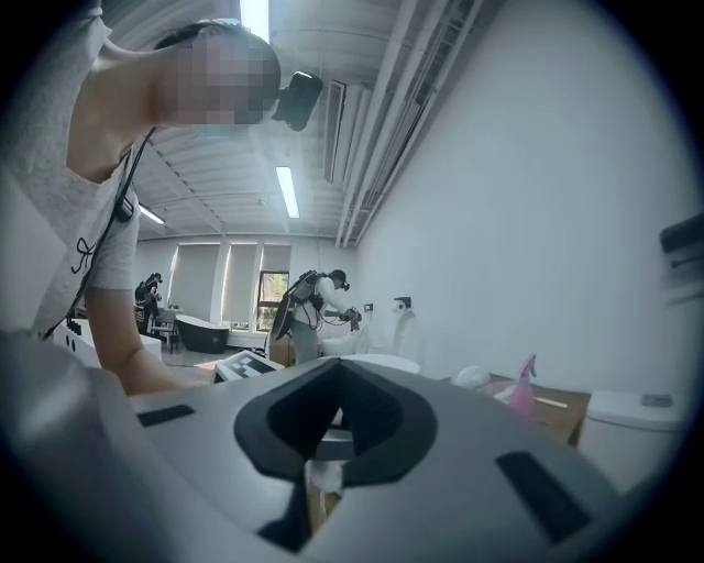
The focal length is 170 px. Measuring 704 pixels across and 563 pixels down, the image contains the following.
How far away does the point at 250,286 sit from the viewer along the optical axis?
3.198 m

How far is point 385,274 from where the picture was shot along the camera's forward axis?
2.087 metres

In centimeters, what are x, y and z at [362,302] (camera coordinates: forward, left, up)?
(309.7, -19.0, -44.5)

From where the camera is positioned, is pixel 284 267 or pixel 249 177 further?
pixel 284 267

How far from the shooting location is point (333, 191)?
2.335m

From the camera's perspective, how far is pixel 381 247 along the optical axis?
2.246 metres

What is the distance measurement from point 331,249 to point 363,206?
4.746 feet

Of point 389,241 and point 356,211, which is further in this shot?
point 356,211

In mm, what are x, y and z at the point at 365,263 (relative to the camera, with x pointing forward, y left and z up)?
(2906, -236, 283)

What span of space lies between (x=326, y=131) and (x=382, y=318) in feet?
7.311

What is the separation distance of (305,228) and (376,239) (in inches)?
65.23

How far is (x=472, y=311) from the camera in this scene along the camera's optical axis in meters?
0.802

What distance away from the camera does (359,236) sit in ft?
10.933

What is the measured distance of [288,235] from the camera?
138.79 inches

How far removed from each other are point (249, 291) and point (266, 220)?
60.04 inches

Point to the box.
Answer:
(567, 417)

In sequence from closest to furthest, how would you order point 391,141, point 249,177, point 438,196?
point 438,196 < point 391,141 < point 249,177

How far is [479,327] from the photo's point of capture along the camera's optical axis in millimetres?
745
